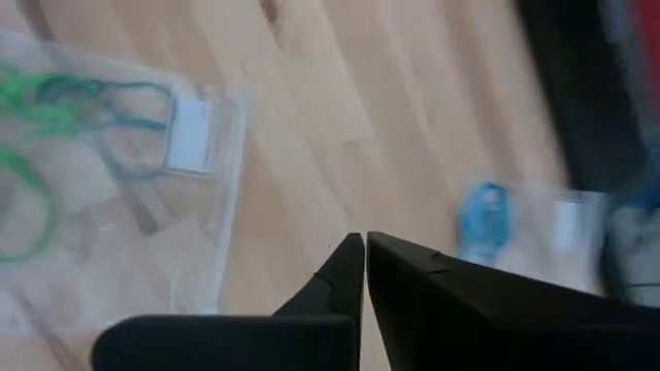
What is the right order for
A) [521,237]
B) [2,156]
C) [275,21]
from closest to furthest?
[2,156]
[275,21]
[521,237]

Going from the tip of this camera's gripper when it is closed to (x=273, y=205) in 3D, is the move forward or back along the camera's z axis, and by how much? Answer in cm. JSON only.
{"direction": "forward", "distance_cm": 12.7}

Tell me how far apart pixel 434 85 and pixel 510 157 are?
10.8 cm

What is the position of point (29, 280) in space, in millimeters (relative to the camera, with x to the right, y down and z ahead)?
(-170, 53, 186)

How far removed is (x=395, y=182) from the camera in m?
0.272

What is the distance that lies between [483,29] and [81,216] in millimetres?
349

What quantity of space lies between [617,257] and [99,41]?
497 mm

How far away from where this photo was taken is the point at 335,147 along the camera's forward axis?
0.253 m

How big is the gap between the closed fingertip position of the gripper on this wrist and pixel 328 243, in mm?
145

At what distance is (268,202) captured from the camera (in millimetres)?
235

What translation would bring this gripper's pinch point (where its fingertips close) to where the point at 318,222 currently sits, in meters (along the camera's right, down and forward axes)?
(-0.020, 0.007, 0.139)

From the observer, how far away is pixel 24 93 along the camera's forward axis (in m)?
0.185

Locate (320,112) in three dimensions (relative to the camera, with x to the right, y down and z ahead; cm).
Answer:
(-0.8, -5.5, 24.9)

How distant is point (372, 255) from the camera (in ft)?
0.280

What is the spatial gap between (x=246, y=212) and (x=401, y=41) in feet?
0.604

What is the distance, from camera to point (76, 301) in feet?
0.636

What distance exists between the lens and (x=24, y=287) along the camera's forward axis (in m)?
0.185

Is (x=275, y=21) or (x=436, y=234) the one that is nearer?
(x=275, y=21)

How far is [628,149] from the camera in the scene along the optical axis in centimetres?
33.1

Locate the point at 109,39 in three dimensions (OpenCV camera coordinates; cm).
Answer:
(-13.4, -8.9, 20.0)

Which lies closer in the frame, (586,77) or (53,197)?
(53,197)

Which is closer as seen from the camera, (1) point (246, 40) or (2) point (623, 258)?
(1) point (246, 40)

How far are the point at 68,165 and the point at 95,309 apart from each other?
0.087m

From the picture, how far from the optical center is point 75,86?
194 millimetres

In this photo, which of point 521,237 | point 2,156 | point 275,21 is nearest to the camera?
point 2,156

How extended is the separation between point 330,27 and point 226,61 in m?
0.083

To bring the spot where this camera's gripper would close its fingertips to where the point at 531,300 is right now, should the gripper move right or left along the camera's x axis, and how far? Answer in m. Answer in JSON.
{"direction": "right", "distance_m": 0.021}
